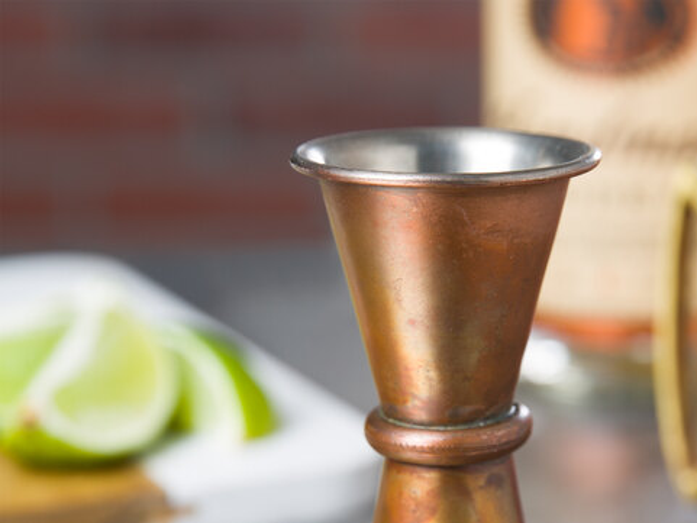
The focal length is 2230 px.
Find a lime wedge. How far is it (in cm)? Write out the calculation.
Pixel: (216, 387)
Endpoints: (173, 325), (251, 436)
Apparent span = sqrt((251 - 173)^2 + (436 - 325)^2) = 136 px
Real span ≈ 3.0 cm
Depth = focal length * real span / apparent span = 2230 * 3.0 / 136 = 49.2 cm
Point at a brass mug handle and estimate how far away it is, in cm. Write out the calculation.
Pixel: (670, 329)
Endpoints: (675, 488), (690, 164)
Apparent span = sqrt((690 - 675)^2 + (488 - 164)^2) = 324 px
Real span ≈ 6.7 cm
Depth = focal length * real span / apparent span = 2230 * 6.7 / 324 = 46.1 cm
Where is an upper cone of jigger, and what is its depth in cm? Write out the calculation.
Pixel: (444, 255)
Endpoints: (444, 128), (447, 423)
Apparent span = sqrt((447 - 444)^2 + (423 - 128)^2) = 295 px
Real span ≈ 4.2 cm
Depth = focal length * real span / apparent span = 2230 * 4.2 / 295 = 31.7 cm
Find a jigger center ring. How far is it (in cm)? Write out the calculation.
Pixel: (448, 439)
Endpoints: (368, 442), (531, 432)
Apparent span = sqrt((531 - 368)^2 + (442 - 432)^2) = 163 px
Real span ≈ 2.4 cm
Depth = focal length * real span / apparent span = 2230 * 2.4 / 163 = 32.8 cm
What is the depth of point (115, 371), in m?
0.483
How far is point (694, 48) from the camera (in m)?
0.515
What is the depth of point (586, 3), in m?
0.517
